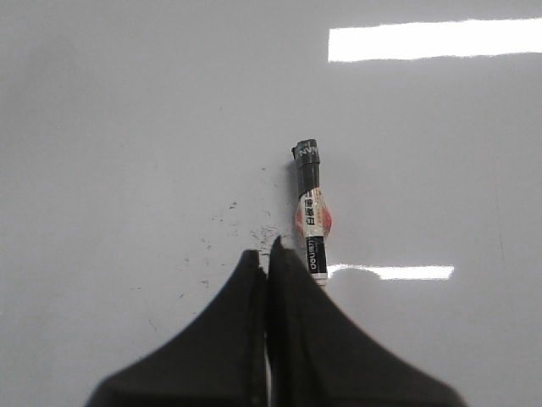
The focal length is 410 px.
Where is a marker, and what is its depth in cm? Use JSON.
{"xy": [311, 212], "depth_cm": 32.3}
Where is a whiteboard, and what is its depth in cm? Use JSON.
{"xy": [128, 128], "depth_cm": 37.5}
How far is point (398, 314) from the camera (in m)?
0.325
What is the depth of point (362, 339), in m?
0.076
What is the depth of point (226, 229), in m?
0.348
